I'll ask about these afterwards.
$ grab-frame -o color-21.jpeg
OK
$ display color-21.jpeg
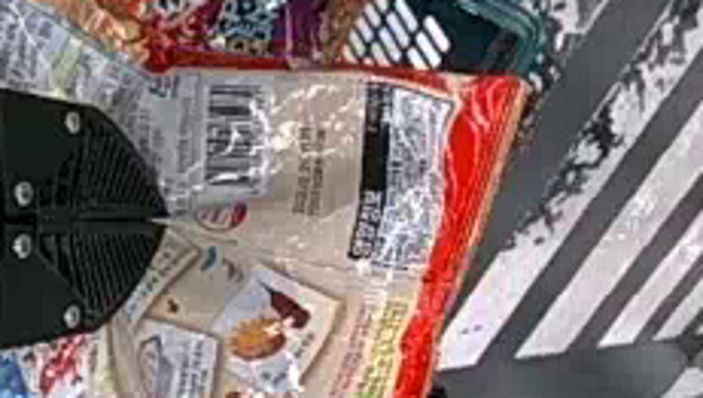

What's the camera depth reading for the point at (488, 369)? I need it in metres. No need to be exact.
3.1
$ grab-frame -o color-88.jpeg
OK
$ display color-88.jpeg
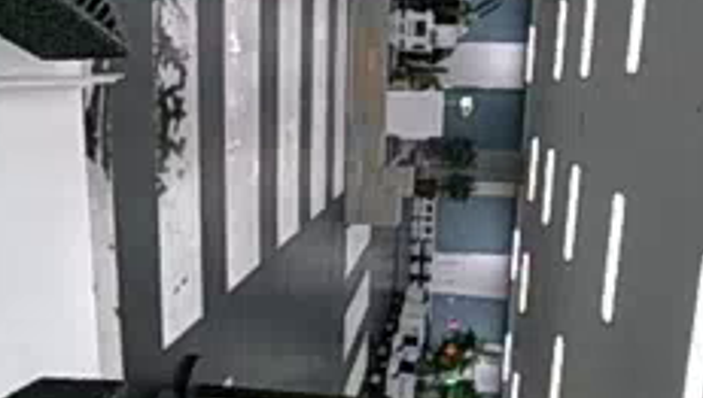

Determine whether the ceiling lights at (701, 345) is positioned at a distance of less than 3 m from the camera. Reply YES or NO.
NO.
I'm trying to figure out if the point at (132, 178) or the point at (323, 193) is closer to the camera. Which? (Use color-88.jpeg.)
point at (132, 178)
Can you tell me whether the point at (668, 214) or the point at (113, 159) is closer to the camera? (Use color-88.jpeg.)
point at (113, 159)
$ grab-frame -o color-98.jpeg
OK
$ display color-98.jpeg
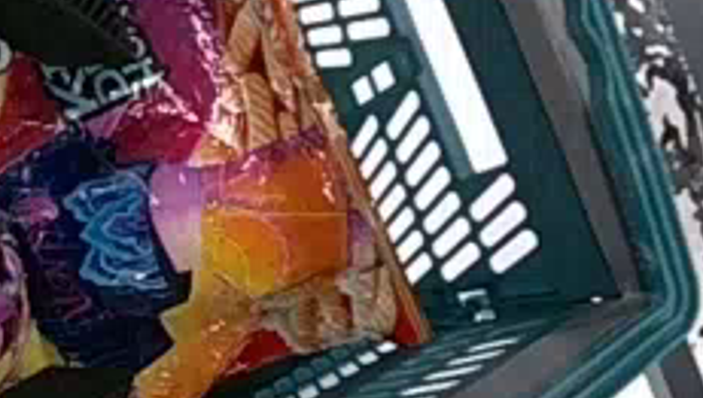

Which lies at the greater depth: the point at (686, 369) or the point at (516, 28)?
point at (686, 369)
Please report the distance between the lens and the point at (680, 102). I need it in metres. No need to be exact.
1.7
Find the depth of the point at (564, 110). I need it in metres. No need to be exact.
0.2
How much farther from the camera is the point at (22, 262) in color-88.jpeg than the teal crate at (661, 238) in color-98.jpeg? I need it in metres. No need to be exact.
0.4
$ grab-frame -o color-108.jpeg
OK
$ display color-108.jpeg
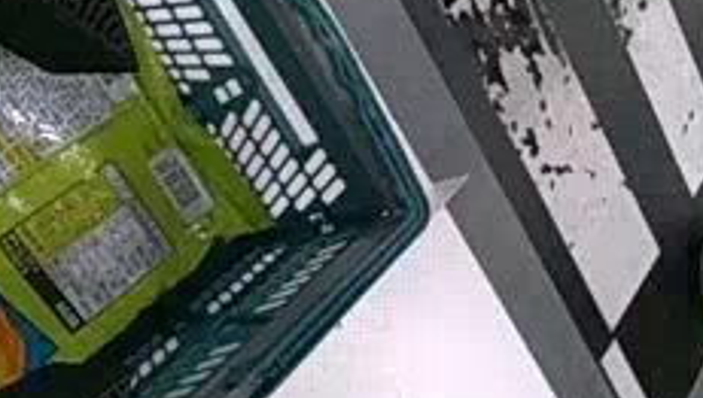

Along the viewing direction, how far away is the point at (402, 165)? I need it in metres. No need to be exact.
0.3
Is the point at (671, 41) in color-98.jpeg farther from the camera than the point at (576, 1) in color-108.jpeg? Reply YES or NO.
NO.
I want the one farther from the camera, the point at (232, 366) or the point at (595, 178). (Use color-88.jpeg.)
point at (595, 178)
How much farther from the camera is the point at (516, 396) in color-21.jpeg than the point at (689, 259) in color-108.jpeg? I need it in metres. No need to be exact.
1.2
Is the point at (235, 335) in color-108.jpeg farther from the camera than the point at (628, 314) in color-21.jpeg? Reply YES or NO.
NO.
